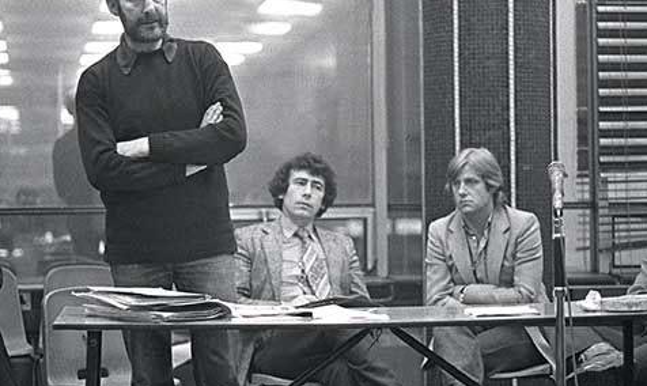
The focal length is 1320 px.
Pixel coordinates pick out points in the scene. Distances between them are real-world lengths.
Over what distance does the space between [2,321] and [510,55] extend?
7.45 ft

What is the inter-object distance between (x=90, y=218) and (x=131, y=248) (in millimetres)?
1651

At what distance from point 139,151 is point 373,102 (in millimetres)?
2009

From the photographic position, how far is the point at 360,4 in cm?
585

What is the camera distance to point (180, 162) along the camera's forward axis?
159 inches

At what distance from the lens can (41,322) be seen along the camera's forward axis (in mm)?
5057

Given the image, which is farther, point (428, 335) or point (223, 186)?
point (428, 335)

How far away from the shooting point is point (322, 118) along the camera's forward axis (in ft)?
19.1

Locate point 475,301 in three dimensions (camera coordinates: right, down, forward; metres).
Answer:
(0.52, 0.37, 4.56)

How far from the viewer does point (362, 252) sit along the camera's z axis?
5942 millimetres

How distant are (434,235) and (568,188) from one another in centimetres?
112

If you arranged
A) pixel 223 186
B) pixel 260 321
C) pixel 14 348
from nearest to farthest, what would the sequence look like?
pixel 260 321 < pixel 223 186 < pixel 14 348

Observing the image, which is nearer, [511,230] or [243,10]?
[511,230]

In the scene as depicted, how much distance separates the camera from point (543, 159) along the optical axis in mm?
5418

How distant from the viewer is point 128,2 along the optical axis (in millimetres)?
4166

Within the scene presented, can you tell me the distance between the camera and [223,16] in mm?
5672

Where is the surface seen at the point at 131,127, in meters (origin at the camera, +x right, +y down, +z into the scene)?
(-0.61, -0.21, 4.14)

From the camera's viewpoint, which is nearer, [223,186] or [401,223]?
[223,186]

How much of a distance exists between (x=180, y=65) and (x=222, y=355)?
92 cm

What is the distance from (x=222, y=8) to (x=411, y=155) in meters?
1.03

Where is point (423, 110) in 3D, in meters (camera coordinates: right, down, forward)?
(0.42, -0.34, 5.53)

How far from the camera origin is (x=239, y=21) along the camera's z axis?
5.69 metres

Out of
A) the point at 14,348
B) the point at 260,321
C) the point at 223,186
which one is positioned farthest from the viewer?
the point at 14,348
